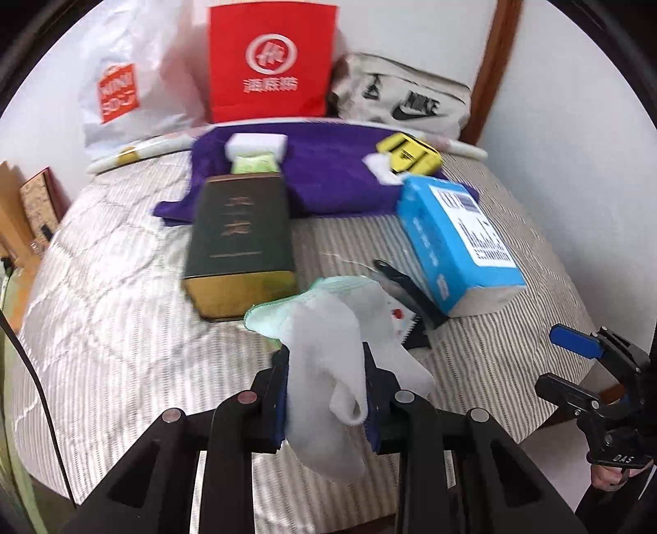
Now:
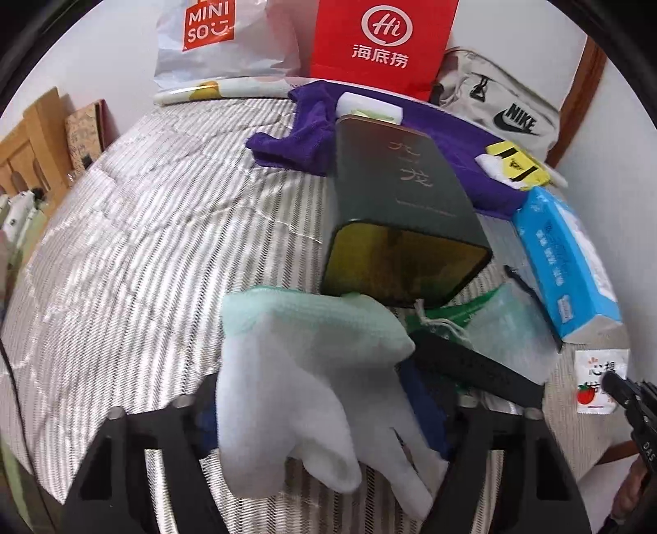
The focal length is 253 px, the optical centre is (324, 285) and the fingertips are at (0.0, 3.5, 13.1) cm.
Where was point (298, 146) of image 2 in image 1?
[185, 208]
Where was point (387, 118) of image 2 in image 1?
[267, 153]
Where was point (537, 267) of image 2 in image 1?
[418, 252]
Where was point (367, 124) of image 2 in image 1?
[221, 183]
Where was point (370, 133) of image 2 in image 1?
[219, 194]
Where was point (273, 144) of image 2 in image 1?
[171, 210]
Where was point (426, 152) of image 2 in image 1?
[264, 194]
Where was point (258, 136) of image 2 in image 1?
[160, 205]
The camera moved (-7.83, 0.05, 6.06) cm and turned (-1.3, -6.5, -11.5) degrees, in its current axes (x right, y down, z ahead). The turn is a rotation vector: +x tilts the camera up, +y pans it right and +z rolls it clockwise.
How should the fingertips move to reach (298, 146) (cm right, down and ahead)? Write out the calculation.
Same point in image 1: (185, 208)
Lens distortion: too large to triangulate
Depth by eye: about 18.1 cm
Right of the camera: about -2.1 cm
Down from the camera: about -11.2 cm
Offset = (right, down, depth) - fingertips = (-2.1, -11.2, 18.1) - (0.0, 3.5, 13.1) = (-2.1, -14.7, 5.0) cm
Is that point where the fingertips would close? no
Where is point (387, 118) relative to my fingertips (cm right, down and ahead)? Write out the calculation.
Same point in image 1: (267, 153)
Lens distortion: too large to triangulate
Depth by eye: about 23.8 cm
Right of the camera: about 7.2 cm
Down from the camera: about -19.2 cm
Offset = (right, down, depth) - fingertips = (7.2, -19.2, 23.8) - (0.0, 3.5, 13.1) = (7.2, -22.7, 10.7) cm
Is that point where the fingertips would close? no
